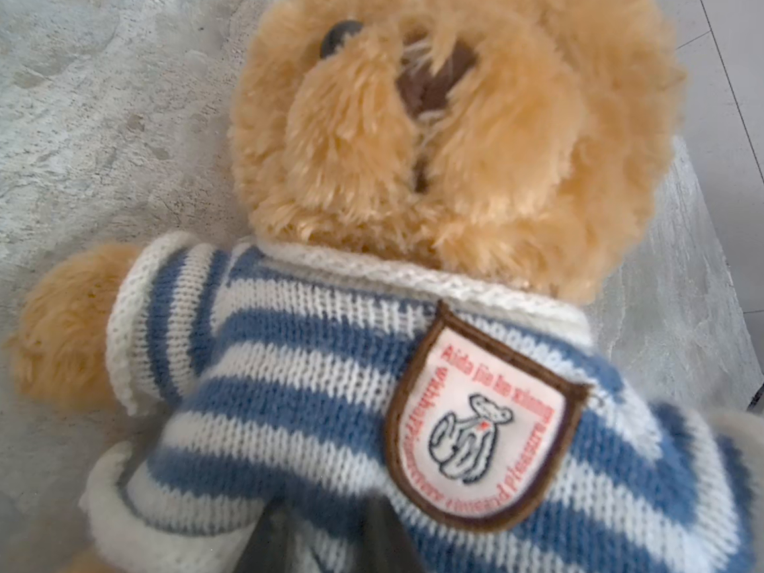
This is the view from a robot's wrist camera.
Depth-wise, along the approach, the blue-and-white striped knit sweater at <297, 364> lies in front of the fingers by 0.011 metres.
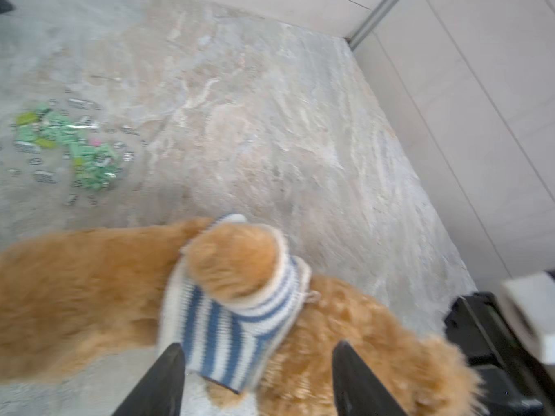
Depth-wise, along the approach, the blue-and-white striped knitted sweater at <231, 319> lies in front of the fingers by 0.038 metres.
